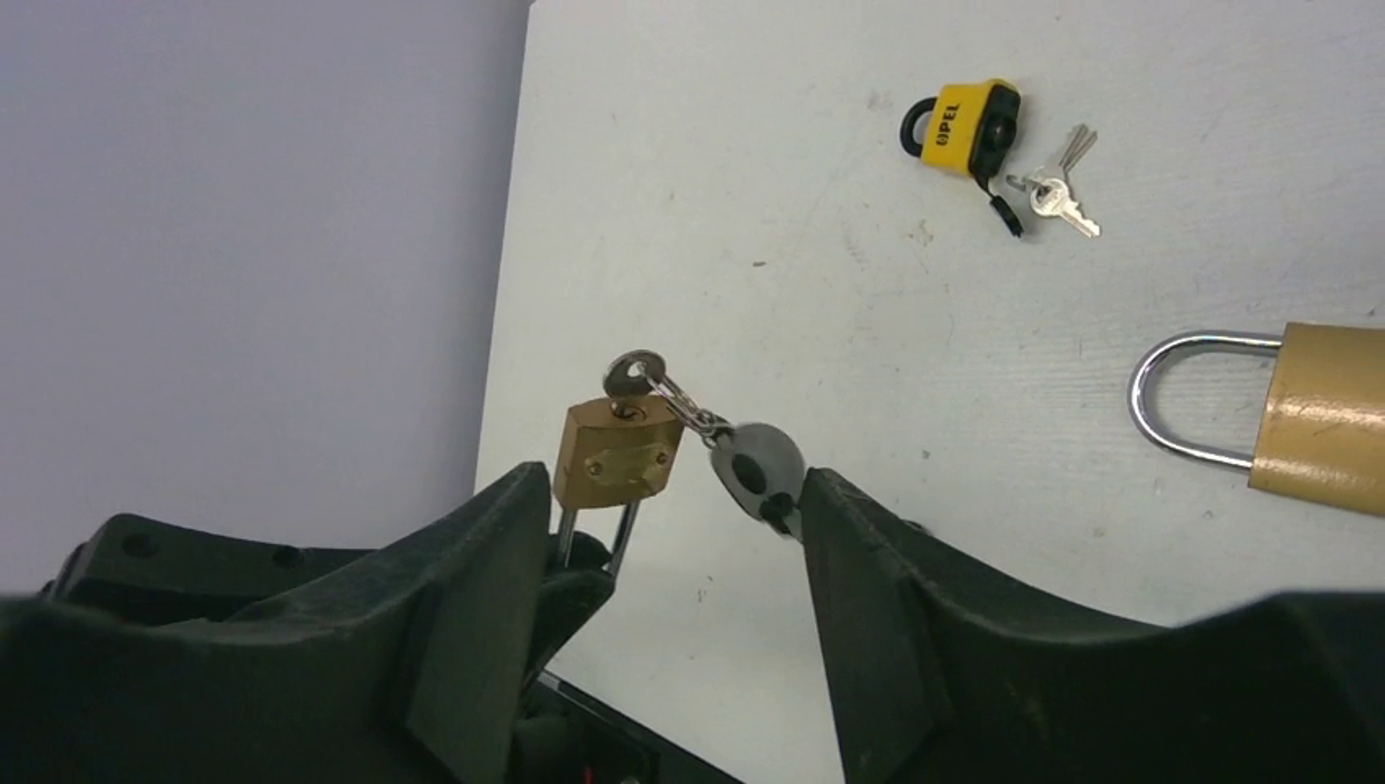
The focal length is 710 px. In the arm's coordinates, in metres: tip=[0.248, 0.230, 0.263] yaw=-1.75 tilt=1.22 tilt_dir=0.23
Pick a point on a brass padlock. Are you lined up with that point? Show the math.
Brass padlock: at (1315, 461)
Where the gripper would land if it went straight down: (1099, 494)
Offset right in the picture ≈ 0.078 m
Offset up in the picture ≈ 0.010 m
Picture right, in the arm's axes = (cos(yaw), sin(yaw)) = (cos(-1.75), sin(-1.75)) = (-0.178, -0.984)
Picture up, in the arm's axes = (-sin(yaw), cos(yaw)) = (0.984, -0.178)
Move = offset right × picture right + offset up × picture up = 0.078 × (-0.178, -0.984) + 0.010 × (0.984, -0.178) = (-0.004, -0.079) m
Target = tip + move = (0.248, 0.230) + (-0.004, -0.079) = (0.244, 0.151) m
Length of the move = √((-0.004)² + (-0.079)²) = 0.079 m
Lined up (within 0.02 m)? 0.079 ≥ 0.02, so no
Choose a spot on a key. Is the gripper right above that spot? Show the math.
Key: at (1050, 196)
Where the gripper would land if it went straight down: (1099, 494)
Offset right in the picture ≈ -0.008 m
Offset up in the picture ≈ 0.148 m
Picture right, in the arm's axes = (cos(yaw), sin(yaw)) = (cos(-1.75), sin(-1.75)) = (-0.178, -0.984)
Picture up, in the arm's axes = (-sin(yaw), cos(yaw)) = (0.984, -0.178)
Move = offset right × picture right + offset up × picture up = -0.008 × (-0.178, -0.984) + 0.148 × (0.984, -0.178) = (0.147, -0.018) m
Target = tip + move = (0.248, 0.230) + (0.147, -0.018) = (0.395, 0.212) m
Length of the move = √(0.147² + (-0.018)²) = 0.148 m
Lined up (within 0.02 m)? 0.148 ≥ 0.02, so no
